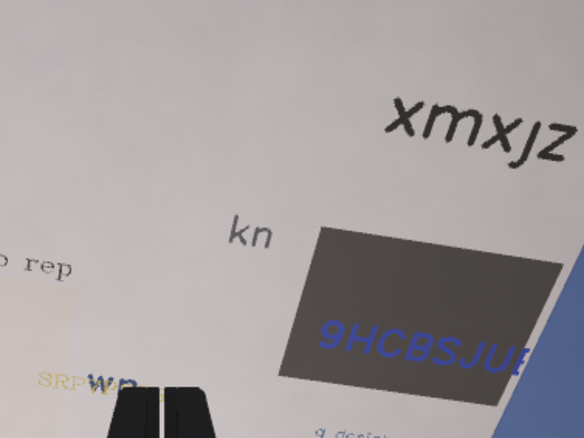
Distance, pixel x=364, y=144 to pixel x=471, y=369? In metres, please. Tell me briefly.
=> About 0.083 meters.
Distance, pixel x=208, y=239 to pixel x=276, y=372? In metres, please. Tell me briefly.
=> About 0.050 meters.
Distance, pixel x=364, y=2 to pixel x=54, y=257? In metres, please. Tell me briefly.
=> About 0.105 meters.
what depth is pixel x=276, y=372 at
In metres, please. Tell me briefly.
=> Close to 0.232 meters.
how about pixel x=130, y=254, is it farther than 0.3 meters from the camera
=> No
depth from camera for pixel x=364, y=144
In metres, please. Tell me briefly.
=> Roughly 0.204 meters.
How far away does pixel x=54, y=257 sit from the point where this was shot? In metres, please. Tell me briefly.
=> Somewhere near 0.205 meters.
Pixel x=471, y=369: more than 0.1 meters from the lens or not?
=> Yes
